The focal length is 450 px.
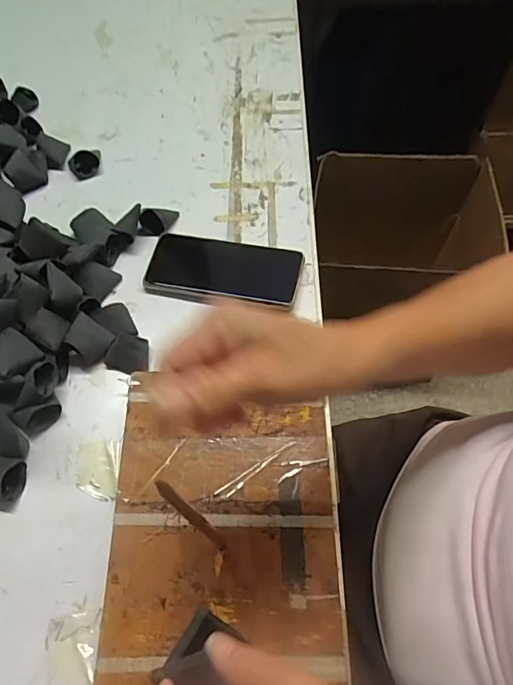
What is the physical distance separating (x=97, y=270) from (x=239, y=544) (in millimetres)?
315

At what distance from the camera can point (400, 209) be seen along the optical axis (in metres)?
1.158

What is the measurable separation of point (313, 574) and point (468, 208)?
1.089m

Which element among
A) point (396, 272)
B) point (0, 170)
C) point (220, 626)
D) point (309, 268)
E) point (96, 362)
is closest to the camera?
point (220, 626)

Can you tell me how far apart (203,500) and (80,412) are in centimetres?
14.8

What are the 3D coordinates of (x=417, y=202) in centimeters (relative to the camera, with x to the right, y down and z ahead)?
(38.5, -33.1, 114.4)

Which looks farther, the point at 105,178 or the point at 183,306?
the point at 105,178

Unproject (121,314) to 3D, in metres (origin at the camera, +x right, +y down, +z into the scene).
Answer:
(-0.136, -0.027, 0.446)

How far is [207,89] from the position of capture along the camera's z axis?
0.645m

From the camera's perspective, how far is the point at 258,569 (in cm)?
33.1

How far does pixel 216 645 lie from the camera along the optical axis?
0.231 metres

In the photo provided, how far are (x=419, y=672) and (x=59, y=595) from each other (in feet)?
0.884

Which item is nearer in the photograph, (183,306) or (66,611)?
(66,611)

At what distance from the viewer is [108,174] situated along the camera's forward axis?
1.873ft

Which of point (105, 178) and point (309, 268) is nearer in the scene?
point (309, 268)

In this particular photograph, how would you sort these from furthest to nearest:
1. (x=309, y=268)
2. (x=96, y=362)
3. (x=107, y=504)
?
1. (x=309, y=268)
2. (x=96, y=362)
3. (x=107, y=504)

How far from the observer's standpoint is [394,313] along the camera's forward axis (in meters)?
0.276

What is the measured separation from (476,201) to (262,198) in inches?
32.19

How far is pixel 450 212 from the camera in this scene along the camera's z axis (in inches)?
46.51

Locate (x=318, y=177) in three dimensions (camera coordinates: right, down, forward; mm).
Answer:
(129, -345, 997)

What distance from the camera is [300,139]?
1.958 ft

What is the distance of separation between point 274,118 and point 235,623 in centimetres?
58.1

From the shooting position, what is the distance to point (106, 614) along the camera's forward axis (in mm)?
311
